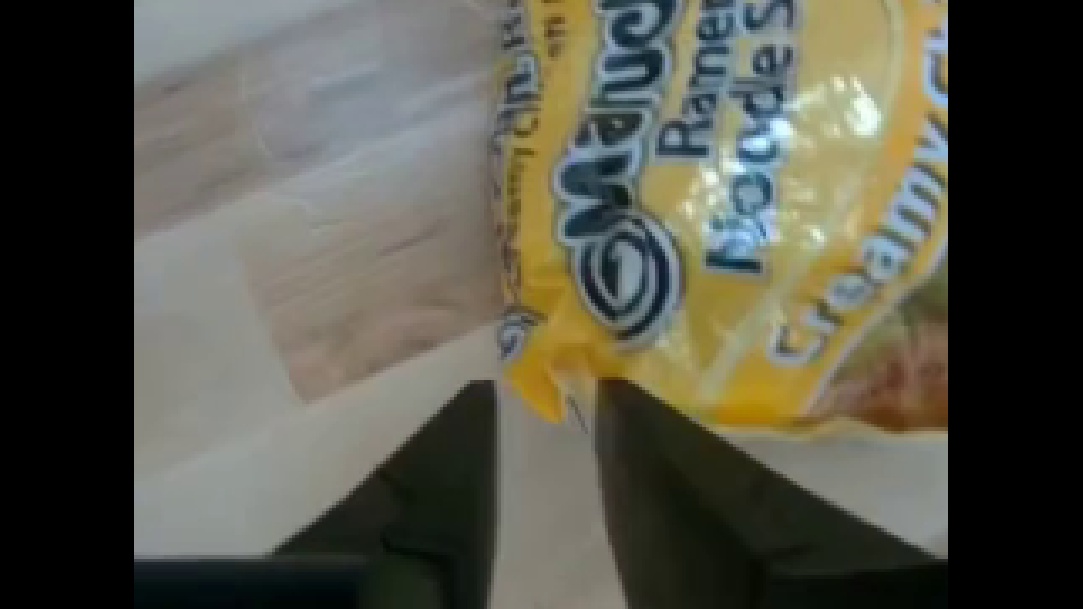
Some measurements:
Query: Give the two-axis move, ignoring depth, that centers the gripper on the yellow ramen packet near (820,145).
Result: 3.9 centimeters right, 3.9 centimeters up
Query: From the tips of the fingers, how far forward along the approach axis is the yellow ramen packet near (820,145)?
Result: 1.1 centimeters
